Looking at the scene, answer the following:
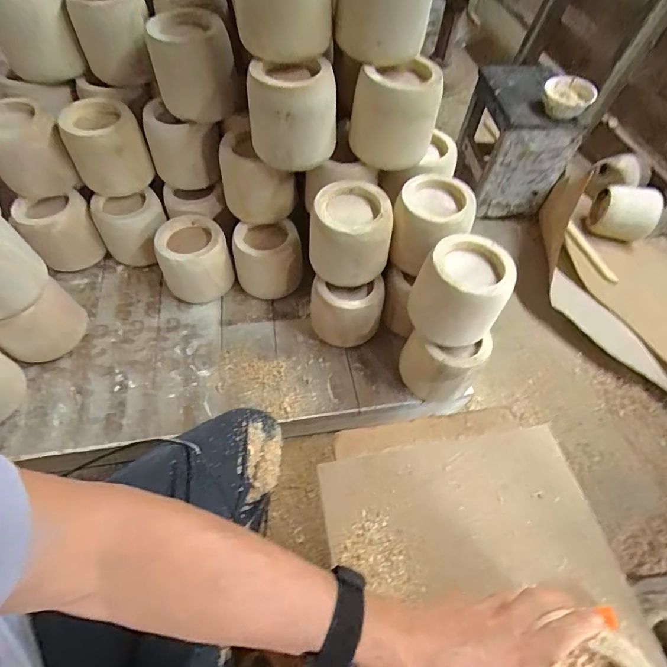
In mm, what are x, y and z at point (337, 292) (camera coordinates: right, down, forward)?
(7, -72, 697)

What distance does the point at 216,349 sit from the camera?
77.8 cm

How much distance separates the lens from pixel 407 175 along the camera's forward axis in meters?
0.685

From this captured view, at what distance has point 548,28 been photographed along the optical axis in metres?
1.349

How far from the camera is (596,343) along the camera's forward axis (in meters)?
0.928

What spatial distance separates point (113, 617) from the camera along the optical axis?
8.91 inches

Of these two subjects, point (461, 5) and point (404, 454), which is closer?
point (404, 454)

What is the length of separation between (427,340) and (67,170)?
31.67 inches

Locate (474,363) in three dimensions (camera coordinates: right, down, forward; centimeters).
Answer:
(22.8, 4.8, 63.3)

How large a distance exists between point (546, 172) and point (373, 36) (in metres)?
0.673

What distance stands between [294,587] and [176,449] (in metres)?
0.293

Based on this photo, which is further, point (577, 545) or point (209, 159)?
point (209, 159)

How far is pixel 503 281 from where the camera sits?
1.808 ft

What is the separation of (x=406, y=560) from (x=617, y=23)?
1.506 meters

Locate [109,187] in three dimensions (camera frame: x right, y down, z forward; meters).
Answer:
(-0.474, -0.309, 0.829)

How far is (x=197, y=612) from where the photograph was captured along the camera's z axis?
0.233 m

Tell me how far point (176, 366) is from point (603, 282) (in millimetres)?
1066

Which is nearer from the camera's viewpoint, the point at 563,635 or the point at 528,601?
the point at 563,635

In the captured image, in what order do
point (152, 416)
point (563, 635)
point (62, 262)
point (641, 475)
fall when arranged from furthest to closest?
point (62, 262), point (641, 475), point (152, 416), point (563, 635)

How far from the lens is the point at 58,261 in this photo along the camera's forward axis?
864 mm

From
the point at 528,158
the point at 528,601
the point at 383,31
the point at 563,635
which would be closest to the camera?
the point at 563,635

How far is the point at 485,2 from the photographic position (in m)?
1.741

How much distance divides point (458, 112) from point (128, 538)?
5.750 feet
